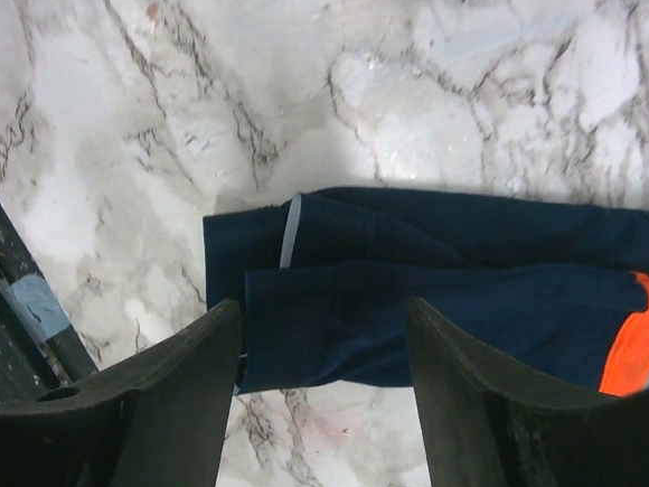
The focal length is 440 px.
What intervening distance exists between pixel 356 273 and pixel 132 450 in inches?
4.58

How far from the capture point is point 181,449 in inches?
3.58

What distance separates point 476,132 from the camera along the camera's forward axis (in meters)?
0.19

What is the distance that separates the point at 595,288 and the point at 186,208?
7.10 inches

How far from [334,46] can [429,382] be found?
5.16 inches

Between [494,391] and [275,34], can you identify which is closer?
[494,391]

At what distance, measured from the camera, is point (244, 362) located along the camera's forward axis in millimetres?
172

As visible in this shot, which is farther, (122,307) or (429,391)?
(122,307)

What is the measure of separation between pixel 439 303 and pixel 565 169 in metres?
0.09

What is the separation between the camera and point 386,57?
0.17 meters

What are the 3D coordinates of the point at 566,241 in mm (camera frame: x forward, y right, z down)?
(190, 108, -1)

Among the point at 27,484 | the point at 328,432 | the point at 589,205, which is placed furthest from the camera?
the point at 328,432

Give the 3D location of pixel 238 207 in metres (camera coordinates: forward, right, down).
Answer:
(0.194, -0.037, -0.016)

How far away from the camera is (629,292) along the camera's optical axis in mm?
184

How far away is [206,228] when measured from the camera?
0.18m

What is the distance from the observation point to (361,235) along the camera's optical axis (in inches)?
6.98

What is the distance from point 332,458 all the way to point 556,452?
22.2 cm

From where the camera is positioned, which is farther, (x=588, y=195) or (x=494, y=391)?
(x=588, y=195)

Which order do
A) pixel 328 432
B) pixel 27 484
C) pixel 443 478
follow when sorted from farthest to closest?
pixel 328 432
pixel 443 478
pixel 27 484

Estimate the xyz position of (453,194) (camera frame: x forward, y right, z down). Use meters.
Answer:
(0.194, 0.057, -0.022)

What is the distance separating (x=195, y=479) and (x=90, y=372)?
0.17 m

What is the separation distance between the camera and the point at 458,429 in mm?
81

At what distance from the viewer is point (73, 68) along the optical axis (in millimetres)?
171
